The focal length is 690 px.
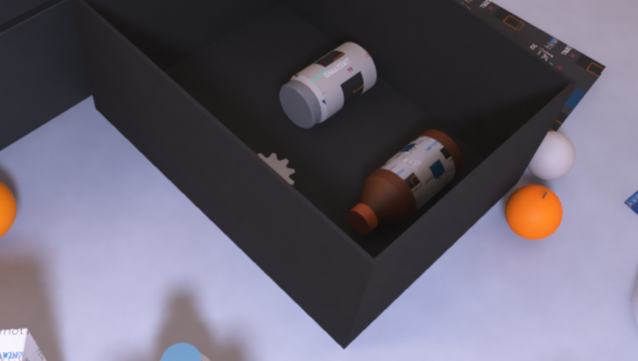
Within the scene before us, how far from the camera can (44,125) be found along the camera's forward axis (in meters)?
0.780

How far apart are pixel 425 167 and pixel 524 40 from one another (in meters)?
0.318

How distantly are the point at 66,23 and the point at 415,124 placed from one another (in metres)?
0.407

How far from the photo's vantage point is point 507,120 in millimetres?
757

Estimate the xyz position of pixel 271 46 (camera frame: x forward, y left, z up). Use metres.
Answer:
(0.887, 0.061, 0.172)

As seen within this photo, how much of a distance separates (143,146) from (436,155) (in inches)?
12.53

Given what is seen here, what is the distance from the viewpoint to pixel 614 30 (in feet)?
3.240

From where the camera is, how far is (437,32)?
0.760 m

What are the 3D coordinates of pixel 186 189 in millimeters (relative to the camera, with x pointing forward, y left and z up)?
(733, 141, -10)

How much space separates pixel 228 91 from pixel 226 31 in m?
0.097

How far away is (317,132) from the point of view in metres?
0.813

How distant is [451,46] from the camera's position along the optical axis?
758 mm

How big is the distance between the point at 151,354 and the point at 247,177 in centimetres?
19.3

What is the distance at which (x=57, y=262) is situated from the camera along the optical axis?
0.684 metres

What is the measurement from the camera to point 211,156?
635 mm

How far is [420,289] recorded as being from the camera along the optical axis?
2.332 feet

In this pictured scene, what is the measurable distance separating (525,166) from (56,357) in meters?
0.522

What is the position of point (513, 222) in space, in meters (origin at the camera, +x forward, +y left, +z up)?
(0.736, -0.209, -0.045)
